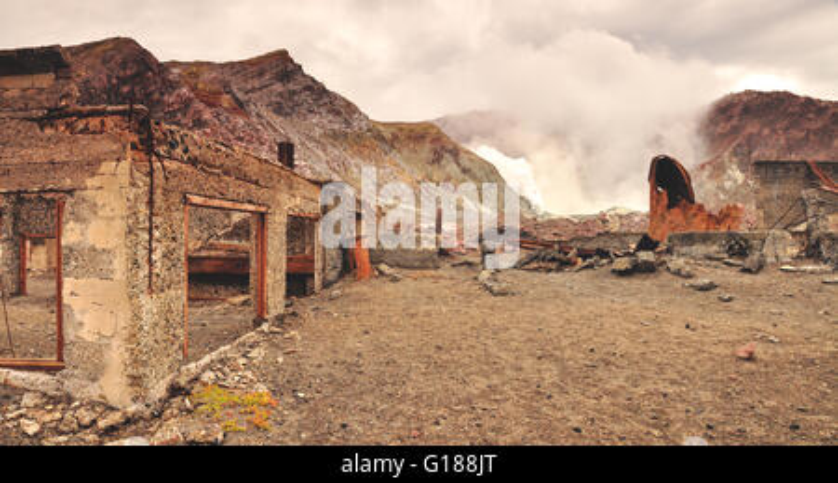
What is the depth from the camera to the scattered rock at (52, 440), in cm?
295.3
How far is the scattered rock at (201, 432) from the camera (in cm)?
293.8
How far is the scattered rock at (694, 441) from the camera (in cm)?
275.1
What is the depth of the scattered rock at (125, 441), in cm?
287.3
